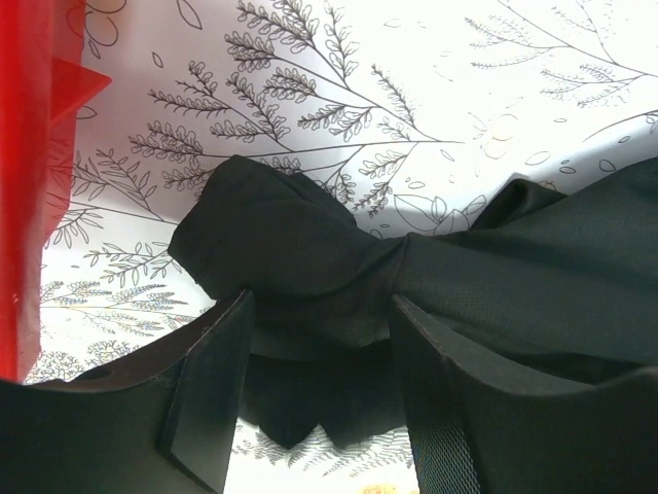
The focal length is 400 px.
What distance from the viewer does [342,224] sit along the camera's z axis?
0.151 m

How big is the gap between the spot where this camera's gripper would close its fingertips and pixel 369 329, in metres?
0.023

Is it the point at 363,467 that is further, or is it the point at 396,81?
the point at 363,467

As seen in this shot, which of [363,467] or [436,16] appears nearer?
[436,16]

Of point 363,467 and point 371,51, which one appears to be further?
point 363,467

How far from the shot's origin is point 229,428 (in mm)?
116

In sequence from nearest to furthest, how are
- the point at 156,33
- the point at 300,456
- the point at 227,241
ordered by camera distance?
the point at 156,33, the point at 227,241, the point at 300,456

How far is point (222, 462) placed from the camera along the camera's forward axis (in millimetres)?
109

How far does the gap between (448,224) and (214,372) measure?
4.62 inches

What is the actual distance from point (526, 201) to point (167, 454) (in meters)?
0.152

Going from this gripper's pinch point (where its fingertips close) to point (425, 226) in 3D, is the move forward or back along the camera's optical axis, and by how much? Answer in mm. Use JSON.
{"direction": "forward", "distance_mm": 24}

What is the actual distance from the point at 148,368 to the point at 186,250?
80 millimetres

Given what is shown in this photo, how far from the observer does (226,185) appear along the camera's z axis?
0.483 feet

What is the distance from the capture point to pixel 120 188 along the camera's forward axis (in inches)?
6.01

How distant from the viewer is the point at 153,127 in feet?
0.458

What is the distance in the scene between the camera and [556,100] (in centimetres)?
14.4

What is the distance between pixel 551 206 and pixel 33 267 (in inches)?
6.66

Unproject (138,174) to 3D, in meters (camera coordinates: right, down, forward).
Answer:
(-0.068, -0.028, 0.150)

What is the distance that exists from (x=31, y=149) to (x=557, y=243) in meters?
0.167

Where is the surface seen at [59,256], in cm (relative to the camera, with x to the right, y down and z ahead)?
(-11.1, 0.3, 16.9)

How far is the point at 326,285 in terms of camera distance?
0.149m

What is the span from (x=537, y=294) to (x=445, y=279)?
0.118 feet

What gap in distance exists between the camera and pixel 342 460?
294 millimetres

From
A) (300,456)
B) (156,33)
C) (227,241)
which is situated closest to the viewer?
(156,33)

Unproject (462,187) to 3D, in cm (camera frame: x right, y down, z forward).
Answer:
(5.7, -2.5, 16.3)

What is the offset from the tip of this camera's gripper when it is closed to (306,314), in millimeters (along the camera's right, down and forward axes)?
(-4, 6, 2)

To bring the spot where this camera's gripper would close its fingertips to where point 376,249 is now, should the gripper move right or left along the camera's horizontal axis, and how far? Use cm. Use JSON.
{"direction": "right", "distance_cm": 2.2}
